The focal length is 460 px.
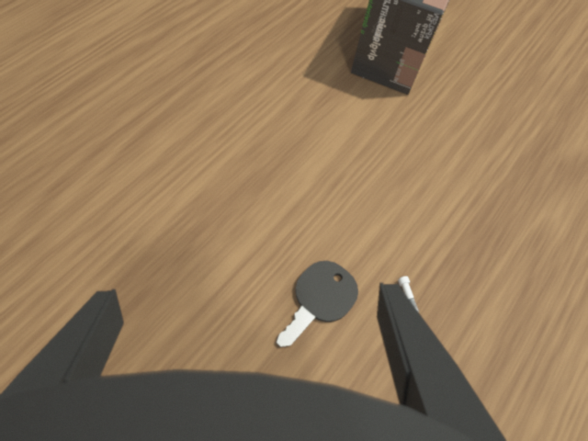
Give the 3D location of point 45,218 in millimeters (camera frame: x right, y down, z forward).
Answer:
(-113, -1, 210)

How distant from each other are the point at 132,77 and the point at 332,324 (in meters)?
0.171

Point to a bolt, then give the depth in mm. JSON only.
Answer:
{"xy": [407, 289], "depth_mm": 204}

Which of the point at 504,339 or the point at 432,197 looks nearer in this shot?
the point at 504,339

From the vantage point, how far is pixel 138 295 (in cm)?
19.6

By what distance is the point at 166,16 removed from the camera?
27.8 centimetres

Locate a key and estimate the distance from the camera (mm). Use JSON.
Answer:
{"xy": [321, 298], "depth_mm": 199}

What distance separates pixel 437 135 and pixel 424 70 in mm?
49

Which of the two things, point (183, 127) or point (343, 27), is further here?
point (343, 27)

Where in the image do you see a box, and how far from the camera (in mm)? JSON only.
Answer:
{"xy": [396, 40], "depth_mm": 238}

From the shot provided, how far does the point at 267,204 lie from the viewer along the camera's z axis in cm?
22.3

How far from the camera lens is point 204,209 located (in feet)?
0.716

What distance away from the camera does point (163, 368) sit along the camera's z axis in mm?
183

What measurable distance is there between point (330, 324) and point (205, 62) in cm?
16.3

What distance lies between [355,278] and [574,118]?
6.63 inches

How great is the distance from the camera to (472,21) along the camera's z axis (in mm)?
299

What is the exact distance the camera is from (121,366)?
18.2 cm

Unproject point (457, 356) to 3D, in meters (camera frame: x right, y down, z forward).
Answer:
(0.069, 0.058, 0.195)

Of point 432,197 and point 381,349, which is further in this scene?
point 432,197

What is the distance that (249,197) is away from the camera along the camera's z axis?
0.224m
